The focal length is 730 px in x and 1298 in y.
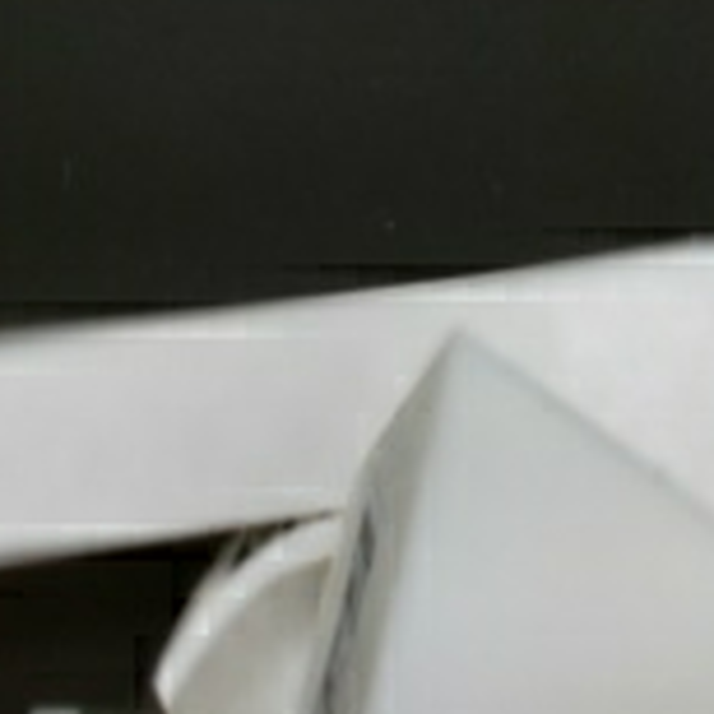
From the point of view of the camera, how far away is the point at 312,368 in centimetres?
12.5

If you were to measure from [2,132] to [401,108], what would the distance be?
8.1 cm

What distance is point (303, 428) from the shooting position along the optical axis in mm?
125

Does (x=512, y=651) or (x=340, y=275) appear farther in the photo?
(x=340, y=275)

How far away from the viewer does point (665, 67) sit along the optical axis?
0.494 ft

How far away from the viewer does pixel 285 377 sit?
0.409 feet

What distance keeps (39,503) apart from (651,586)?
0.101 metres

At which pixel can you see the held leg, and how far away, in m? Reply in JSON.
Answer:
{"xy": [549, 600], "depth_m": 0.064}

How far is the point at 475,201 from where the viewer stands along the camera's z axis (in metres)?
0.153

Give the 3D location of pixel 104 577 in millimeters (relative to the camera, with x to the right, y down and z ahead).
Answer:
(-53, 26, 157)

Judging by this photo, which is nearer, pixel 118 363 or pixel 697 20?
pixel 118 363

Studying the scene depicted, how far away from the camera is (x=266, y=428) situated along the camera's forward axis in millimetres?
125

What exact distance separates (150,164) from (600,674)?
4.57 inches

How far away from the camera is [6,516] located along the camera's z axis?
127mm

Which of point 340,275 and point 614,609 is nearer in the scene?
point 614,609

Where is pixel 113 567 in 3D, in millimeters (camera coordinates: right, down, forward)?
(-51, 25, 157)

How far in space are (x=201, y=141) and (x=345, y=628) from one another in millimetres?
91

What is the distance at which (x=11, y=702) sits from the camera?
159 millimetres
